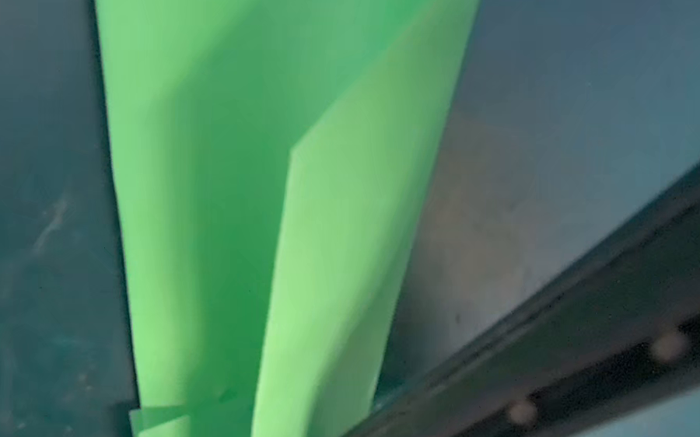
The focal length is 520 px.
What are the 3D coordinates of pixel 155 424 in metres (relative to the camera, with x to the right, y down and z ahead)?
(-0.035, 0.035, 0.085)

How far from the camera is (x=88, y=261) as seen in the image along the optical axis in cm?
8.8

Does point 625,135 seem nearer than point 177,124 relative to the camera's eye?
No

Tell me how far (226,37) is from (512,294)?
86mm

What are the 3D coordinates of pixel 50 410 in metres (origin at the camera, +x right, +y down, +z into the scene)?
(-0.052, 0.031, 0.079)

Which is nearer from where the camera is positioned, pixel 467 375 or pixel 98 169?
pixel 467 375

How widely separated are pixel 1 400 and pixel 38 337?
0.012 meters

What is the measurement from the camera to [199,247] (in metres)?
0.096

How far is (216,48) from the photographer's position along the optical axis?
0.352 ft

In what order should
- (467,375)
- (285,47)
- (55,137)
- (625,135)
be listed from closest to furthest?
(467,375)
(55,137)
(285,47)
(625,135)

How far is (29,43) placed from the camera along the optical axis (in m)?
0.092

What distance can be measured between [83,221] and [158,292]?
1.8 cm

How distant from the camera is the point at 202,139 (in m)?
0.101

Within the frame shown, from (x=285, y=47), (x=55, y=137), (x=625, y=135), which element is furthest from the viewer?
(x=625, y=135)

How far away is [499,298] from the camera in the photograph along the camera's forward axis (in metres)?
0.135

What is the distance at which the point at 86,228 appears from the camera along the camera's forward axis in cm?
8.9

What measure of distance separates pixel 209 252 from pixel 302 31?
0.048 m

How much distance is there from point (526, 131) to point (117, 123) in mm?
101

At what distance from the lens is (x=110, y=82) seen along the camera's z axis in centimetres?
9.7

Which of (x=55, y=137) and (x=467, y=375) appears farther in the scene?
(x=55, y=137)

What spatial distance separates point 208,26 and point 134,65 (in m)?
0.017

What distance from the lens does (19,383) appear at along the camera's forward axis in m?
0.077

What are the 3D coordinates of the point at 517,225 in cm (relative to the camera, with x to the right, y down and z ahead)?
(3.9, 0.3, 14.2)
